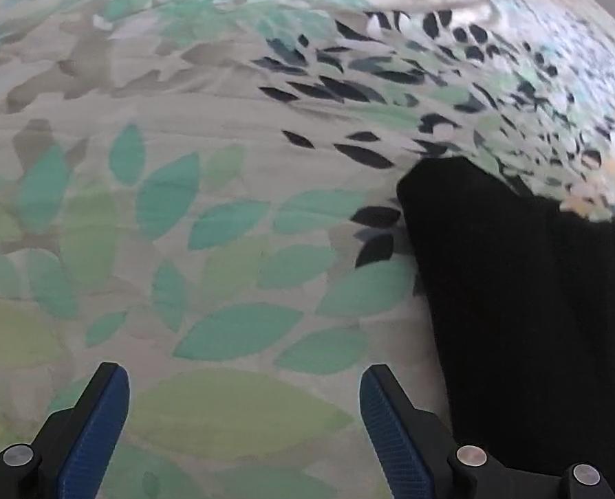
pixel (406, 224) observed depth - 0.232 metres
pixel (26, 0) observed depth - 0.333 metres
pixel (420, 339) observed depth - 0.203 metres
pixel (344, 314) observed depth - 0.202 metres
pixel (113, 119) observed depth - 0.252 metres
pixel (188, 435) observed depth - 0.152 metres
